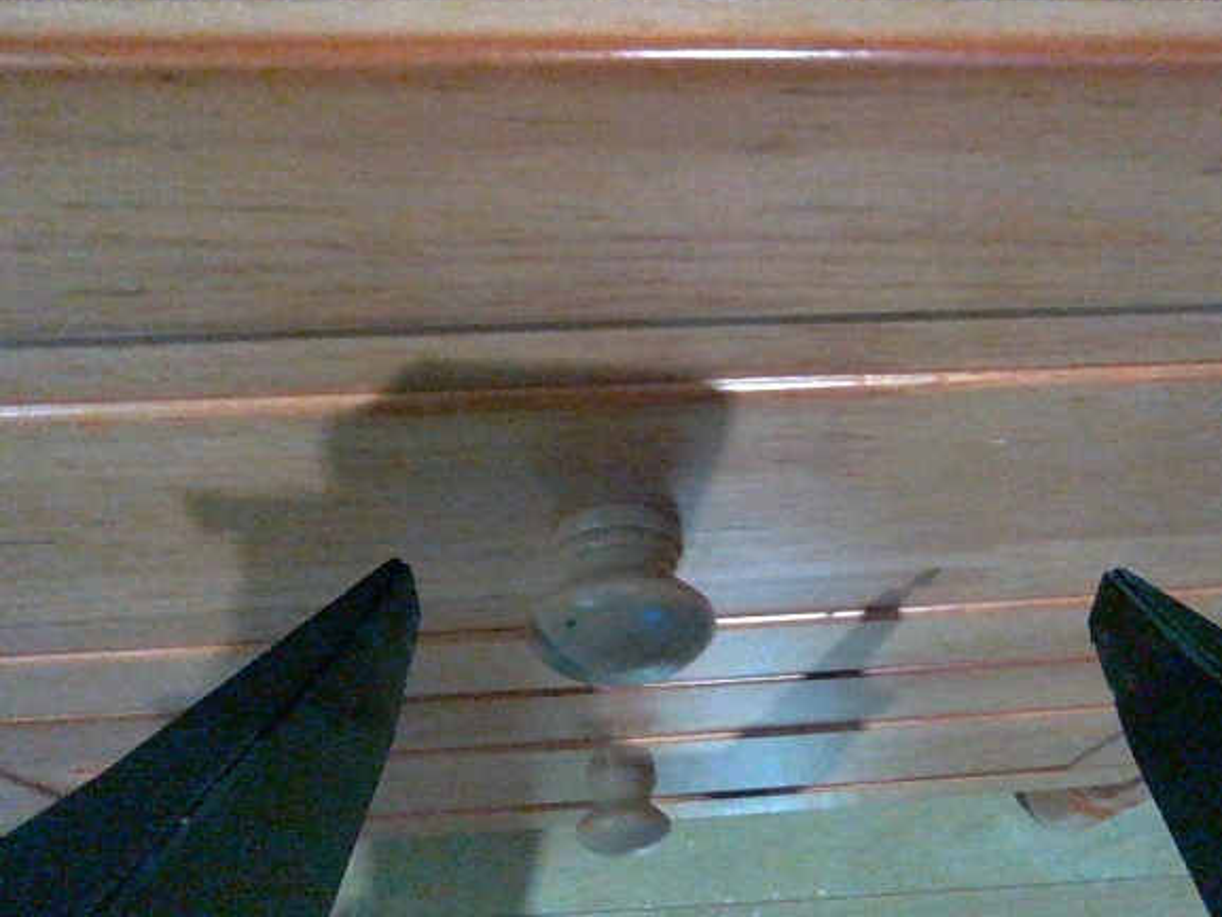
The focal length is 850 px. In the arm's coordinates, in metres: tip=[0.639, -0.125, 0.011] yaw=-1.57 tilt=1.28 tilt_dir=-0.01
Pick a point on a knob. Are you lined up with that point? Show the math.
Knob: at (623, 602)
Where the gripper would land if lowered vertically: (747, 613)
Offset right in the image ≈ -0.016 m
Offset up in the image ≈ -0.002 m
Image right, in the arm's axes = (cos(yaw), sin(yaw)) = (cos(-1.57), sin(-1.57)) = (0.001, -1.000)
Image up, in the arm's axes = (-sin(yaw), cos(yaw)) = (1.000, 0.001)
Move = offset right * image right + offset up * image up = -0.016 * (0.001, -1.000) + (-0.002) * (1.000, 0.001) = (-0.002, 0.016) m
Target = tip + move = (0.639, -0.125) + (-0.002, 0.016) = (0.637, -0.109) m
Distance to move = sqrt((-0.002)^2 + 0.016^2) = 0.016 m
Lined up (within 0.02 m)? 0.016 < 0.02, so yes
